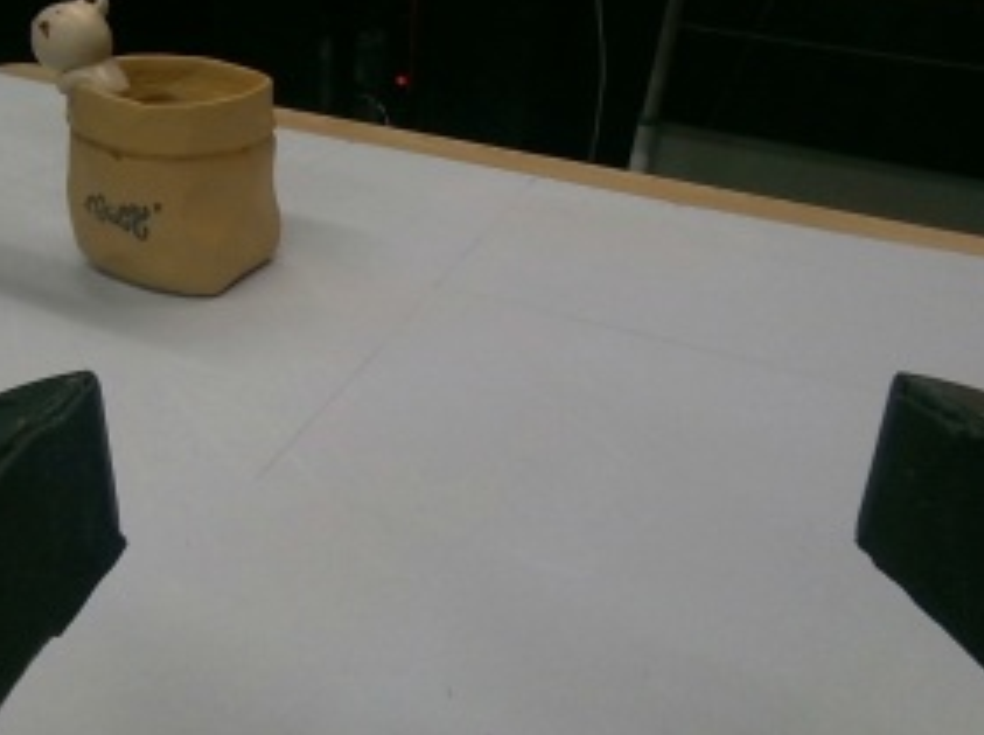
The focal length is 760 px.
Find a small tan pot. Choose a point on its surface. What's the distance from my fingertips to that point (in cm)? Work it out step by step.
Where the fingertips would meet: at (482, 422), depth: about 11.2 cm
Small tan pot: at (173, 208), depth: about 28.1 cm
Ahead = object depth - fingertip depth = 28.1 - 11.2 = 16.9 cm
Right of the fingertips: about -10.1 cm
Down from the fingertips: about -6.9 cm
Distance = sqrt(ahead^2 + right^2 + down^2) = sqrt(16.9^2 + (-10.1)^2 + (-6.9)^2) = 20.9 cm
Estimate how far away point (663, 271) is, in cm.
34.4
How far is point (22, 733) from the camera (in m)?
0.156
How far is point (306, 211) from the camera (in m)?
0.384
